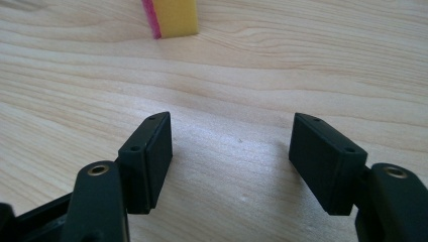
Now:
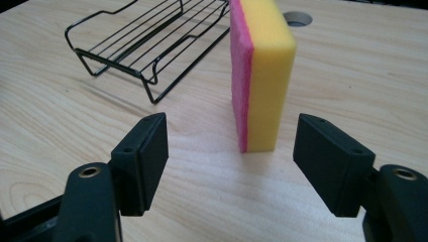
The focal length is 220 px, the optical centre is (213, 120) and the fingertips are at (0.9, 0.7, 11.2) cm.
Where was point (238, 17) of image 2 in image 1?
out of view
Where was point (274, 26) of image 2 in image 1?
out of view
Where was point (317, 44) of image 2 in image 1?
out of view
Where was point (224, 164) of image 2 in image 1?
[132, 53]
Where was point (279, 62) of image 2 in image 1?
out of view
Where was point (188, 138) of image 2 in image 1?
[83, 29]
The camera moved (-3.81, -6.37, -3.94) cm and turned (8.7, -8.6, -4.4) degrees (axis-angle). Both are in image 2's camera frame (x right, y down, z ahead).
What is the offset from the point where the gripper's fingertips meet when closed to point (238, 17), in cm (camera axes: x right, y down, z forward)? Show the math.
Same point in image 1: out of view, so can't triangulate
Depth ≈ 13.5 cm
Right of the camera = (x - centre x) * depth / focal length = (238 - 213) * 13.5 / 220 = 1.5 cm
Down from the camera = (y - centre y) * depth / focal length = (17 - 120) * 13.5 / 220 = -6.3 cm
From the fingertips = (right, down, depth) - fingertips = (1.5, -6.3, 13.5) - (0.9, 0.7, 11.2) = (0.6, -7.0, 2.3) cm
If I closed now, would that point be between the fingertips? no
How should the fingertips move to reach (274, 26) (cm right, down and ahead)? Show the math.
Same point in image 1: out of view, so can't triangulate
Depth ≈ 12.3 cm
Right of the camera = (x - centre x) * depth / focal length = (274 - 213) * 12.3 / 220 = 3.4 cm
Down from the camera = (y - centre y) * depth / focal length = (26 - 120) * 12.3 / 220 = -5.3 cm
From the fingertips = (right, down, depth) - fingertips = (3.4, -5.3, 12.3) - (0.9, 0.7, 11.2) = (2.5, -6.0, 1.1) cm
If I closed now, would that point be between the fingertips? no
